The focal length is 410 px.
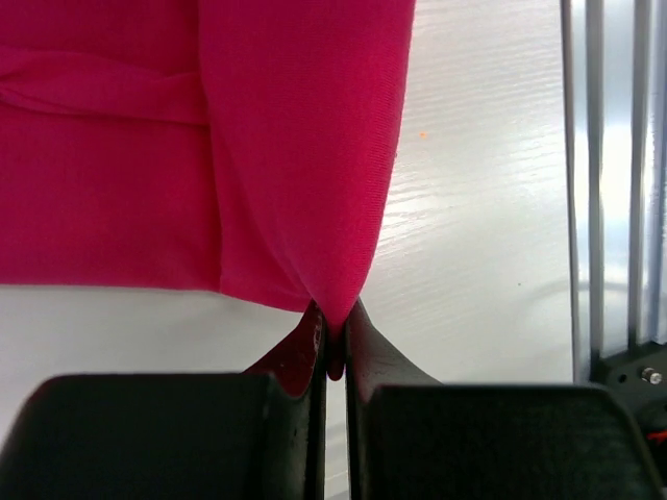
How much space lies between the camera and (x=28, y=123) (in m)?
0.15

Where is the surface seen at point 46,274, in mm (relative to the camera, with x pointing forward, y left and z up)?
(168, 122, -9)

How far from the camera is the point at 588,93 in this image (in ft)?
0.71

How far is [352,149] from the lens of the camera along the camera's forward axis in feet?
0.44

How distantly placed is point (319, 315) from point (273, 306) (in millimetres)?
71

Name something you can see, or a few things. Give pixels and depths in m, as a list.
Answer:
- deep magenta-pink cloth t-shirt (302, 156): 0.139 m

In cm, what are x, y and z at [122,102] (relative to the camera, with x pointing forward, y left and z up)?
(15.7, 8.4, 5.8)

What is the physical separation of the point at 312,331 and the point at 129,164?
0.374 feet

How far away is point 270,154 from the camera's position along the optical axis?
0.482ft

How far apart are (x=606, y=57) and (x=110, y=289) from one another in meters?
0.27

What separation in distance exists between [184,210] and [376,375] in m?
0.13

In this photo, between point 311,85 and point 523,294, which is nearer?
point 311,85

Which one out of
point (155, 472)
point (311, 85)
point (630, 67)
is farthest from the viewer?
point (630, 67)

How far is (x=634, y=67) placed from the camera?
8.63 inches

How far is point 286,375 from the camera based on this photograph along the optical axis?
0.08 metres

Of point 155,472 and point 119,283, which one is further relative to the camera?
point 119,283

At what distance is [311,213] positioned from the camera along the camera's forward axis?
5.43 inches

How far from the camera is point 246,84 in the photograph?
0.15 metres
